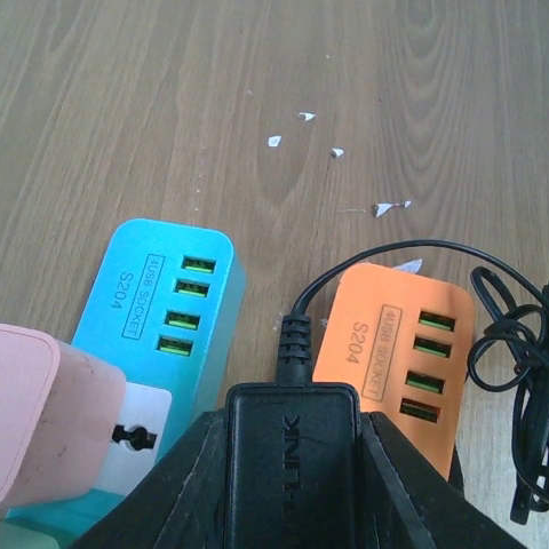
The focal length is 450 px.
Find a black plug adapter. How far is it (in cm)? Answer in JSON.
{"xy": [294, 452], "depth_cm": 8.1}
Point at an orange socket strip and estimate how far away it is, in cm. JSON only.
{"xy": [398, 337], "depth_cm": 15.3}
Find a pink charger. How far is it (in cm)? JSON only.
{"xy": [20, 428], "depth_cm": 10.5}
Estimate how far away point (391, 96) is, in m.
0.231
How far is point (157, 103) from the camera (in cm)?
23.4
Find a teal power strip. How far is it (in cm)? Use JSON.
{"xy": [161, 309], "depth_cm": 16.0}
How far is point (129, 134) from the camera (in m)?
0.227
